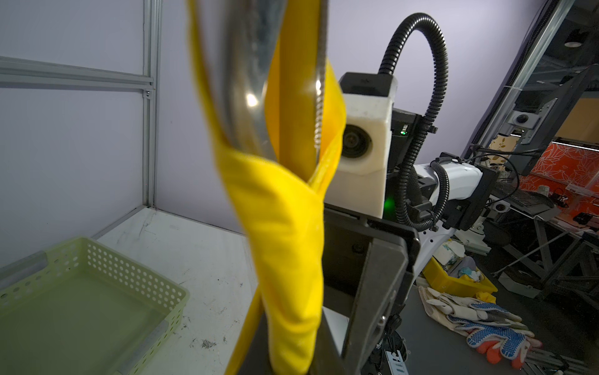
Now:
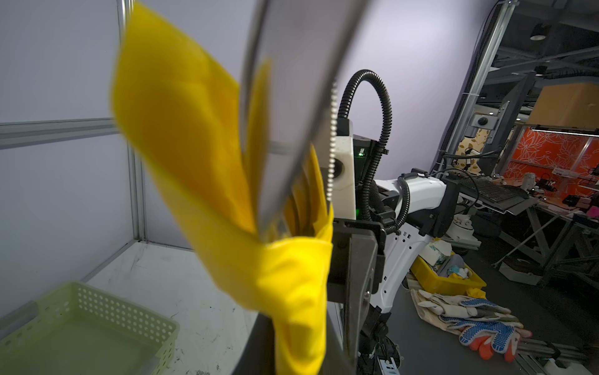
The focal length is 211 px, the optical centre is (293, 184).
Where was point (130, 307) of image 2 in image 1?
[140, 270]
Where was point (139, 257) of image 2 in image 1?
[148, 222]
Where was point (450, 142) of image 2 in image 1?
[482, 138]
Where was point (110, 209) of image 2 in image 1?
[122, 170]
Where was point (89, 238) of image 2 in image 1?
[99, 197]
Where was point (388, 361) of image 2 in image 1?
[395, 353]
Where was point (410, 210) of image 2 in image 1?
[447, 200]
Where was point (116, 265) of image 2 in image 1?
[124, 228]
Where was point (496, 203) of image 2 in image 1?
[526, 207]
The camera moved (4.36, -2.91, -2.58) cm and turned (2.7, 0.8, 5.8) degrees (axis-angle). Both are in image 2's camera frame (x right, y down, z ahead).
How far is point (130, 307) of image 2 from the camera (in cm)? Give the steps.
Match in image 1: (140, 270)
Lens distortion: small, but non-square pixels can throw off triangulation
Depth by eye: about 45.6 cm
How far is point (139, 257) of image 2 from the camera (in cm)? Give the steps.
Match in image 1: (148, 222)
Lens distortion: small
Corrected for the turn = (148, 222) rotated by (-2.7, -0.8, -5.8) degrees = (147, 248)
Shift in y = 248 - 257 = -9 px, too small to triangulate
Depth by eye: about 68.5 cm
